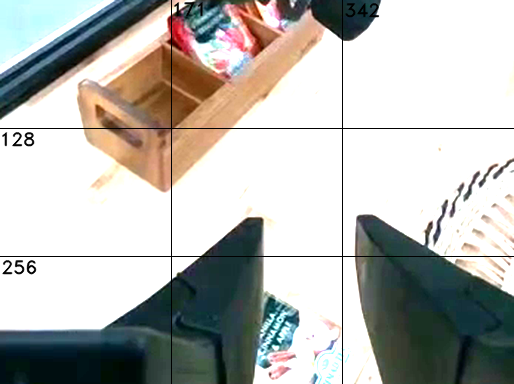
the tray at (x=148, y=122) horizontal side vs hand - left
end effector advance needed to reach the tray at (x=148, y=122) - 19.0 centimetres
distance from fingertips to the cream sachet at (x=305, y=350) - 18.9 centimetres
